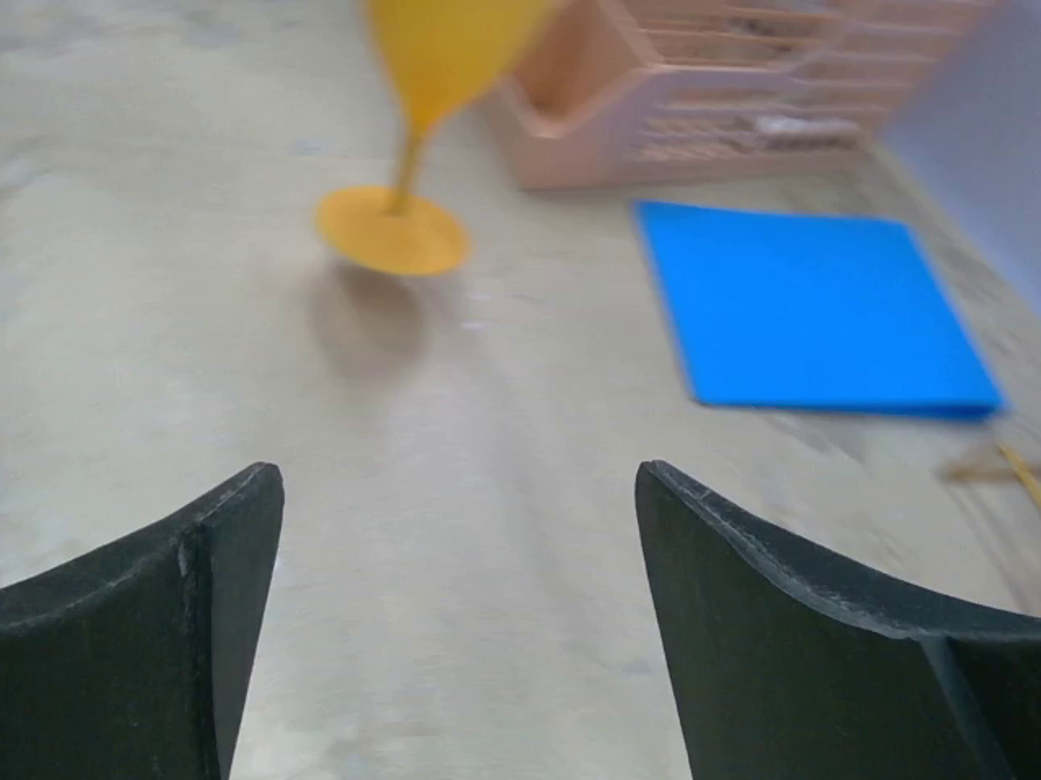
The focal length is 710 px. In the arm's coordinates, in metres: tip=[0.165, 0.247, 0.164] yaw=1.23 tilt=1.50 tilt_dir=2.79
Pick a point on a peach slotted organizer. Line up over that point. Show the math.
Peach slotted organizer: pixel (666, 90)
Spot straight below the gripper: (357, 660)
Offset right in the image ≈ 0.144 m
Offset up in the image ≈ 0.318 m
Image right, in the arm's axes = (cos(yaw), sin(yaw)) = (cos(1.23), sin(1.23)) = (0.334, 0.942)
Image up, in the arm's axes = (-sin(yaw), cos(yaw)) = (-0.942, 0.334)
Move = offset right * image right + offset up * image up = 0.144 * (0.334, 0.942) + 0.318 * (-0.942, 0.334) = (-0.251, 0.242) m
Goal = tip + move = (0.165, 0.247) + (-0.251, 0.242) = (-0.086, 0.489) m
Distance to move = sqrt((-0.251)^2 + 0.242^2) = 0.349 m
Lined up before moving (within 0.02 m)? 0.349 >= 0.02, so no
